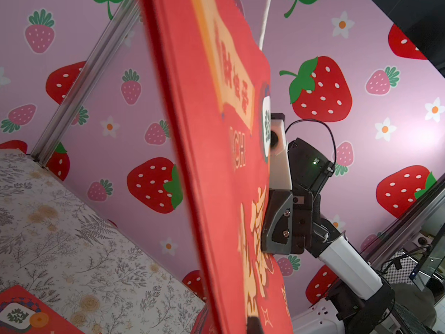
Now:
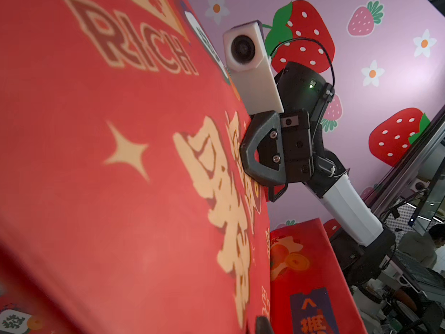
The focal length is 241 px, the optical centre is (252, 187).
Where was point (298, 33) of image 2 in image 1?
[320, 84]
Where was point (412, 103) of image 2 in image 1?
[420, 162]
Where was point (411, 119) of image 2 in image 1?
[418, 176]
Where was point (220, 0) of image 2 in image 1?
hidden
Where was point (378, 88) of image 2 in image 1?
[389, 143]
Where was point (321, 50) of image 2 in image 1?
[339, 102]
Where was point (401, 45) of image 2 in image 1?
[413, 107]
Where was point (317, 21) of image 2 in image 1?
[339, 76]
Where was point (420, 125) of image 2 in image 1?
[426, 183]
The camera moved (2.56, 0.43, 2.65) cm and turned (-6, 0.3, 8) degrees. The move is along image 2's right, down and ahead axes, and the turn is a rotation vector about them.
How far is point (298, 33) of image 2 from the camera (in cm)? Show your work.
In image 1: (320, 84)
Lens distortion: small, but non-square pixels can throw off triangulation
Depth ≈ 60.3 cm
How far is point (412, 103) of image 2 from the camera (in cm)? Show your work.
In image 1: (420, 162)
Lens distortion: small, but non-square pixels can throw off triangulation
Depth ≈ 63.9 cm
